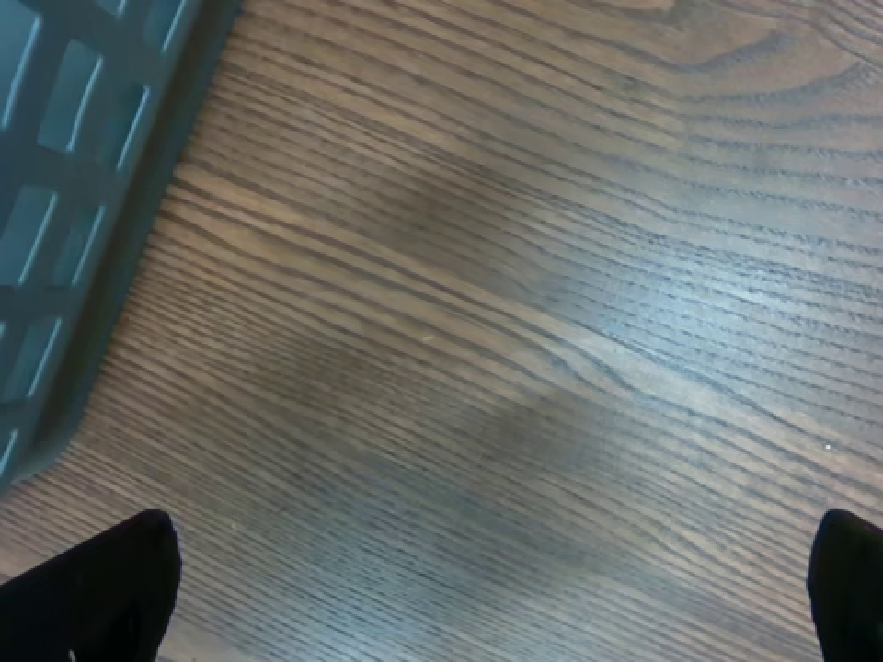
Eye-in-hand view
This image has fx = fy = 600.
the grey basket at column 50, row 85 offset from gripper (L/R): Left by 10.0 centimetres.
remaining end effector advance to the grey basket: 7.7 centimetres.
wrist image vertical delta from the gripper axis to the grey basket: Up by 6.3 centimetres.
